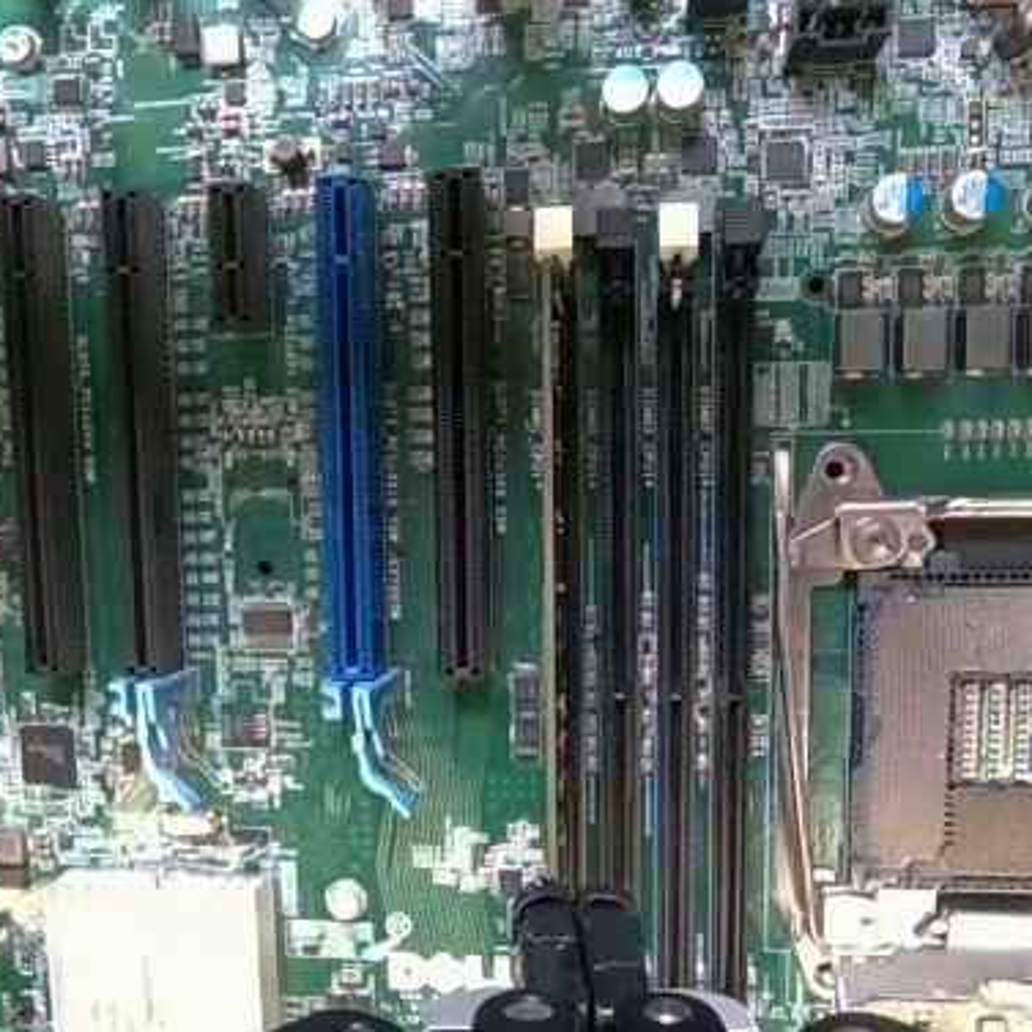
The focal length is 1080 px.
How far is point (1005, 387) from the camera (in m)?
0.187
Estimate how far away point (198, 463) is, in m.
0.208
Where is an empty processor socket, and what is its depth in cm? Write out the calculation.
Location: (995, 732)
Edge pixels: (998, 882), (1005, 572)
Size in pixels = sqrt((1005 - 998)^2 + (882 - 572)^2) = 310 px
Real size: about 5.6 cm
Distance = focal length * real size / size in pixels = 1080 * 5.6 / 310 = 19.5 cm
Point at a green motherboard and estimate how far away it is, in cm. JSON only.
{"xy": [433, 967], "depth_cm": 21.3}
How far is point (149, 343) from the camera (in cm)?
20.2
